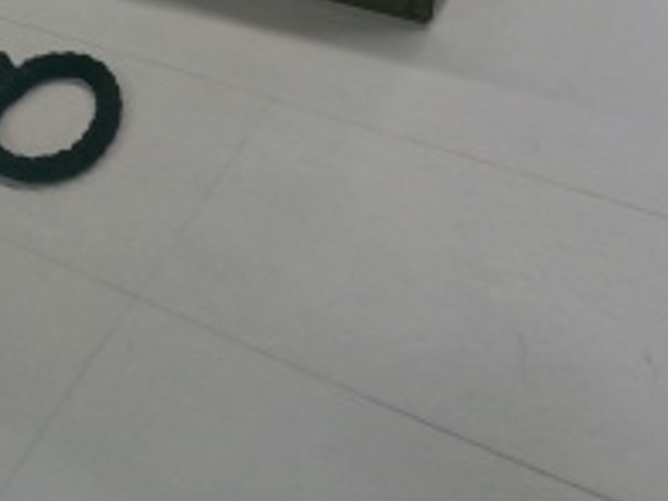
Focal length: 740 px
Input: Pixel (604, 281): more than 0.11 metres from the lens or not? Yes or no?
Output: Yes
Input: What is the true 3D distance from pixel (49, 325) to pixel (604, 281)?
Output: Around 0.164 metres
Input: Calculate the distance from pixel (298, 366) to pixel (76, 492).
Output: Around 0.067 metres
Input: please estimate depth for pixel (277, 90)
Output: Around 0.269 metres
